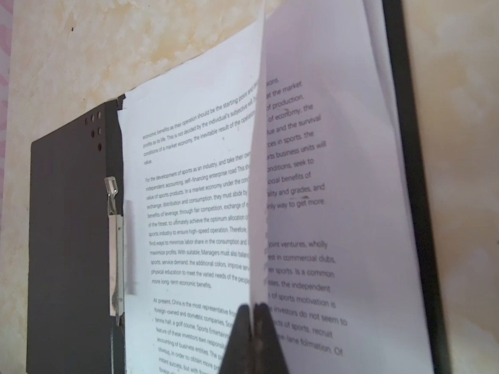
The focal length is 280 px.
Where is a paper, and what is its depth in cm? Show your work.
Position in the image: (345, 300)
Opposite edges: (269, 199), (403, 180)
Span in pixels = √((403 - 269)² + (199 - 180)²) = 135 px
Actual span ≈ 6.6 cm
Depth = focal length × actual span / span in pixels = 280 × 6.6 / 135 = 13.7 cm
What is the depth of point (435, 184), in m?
0.113
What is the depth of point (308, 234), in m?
0.141
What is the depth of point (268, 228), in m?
0.155
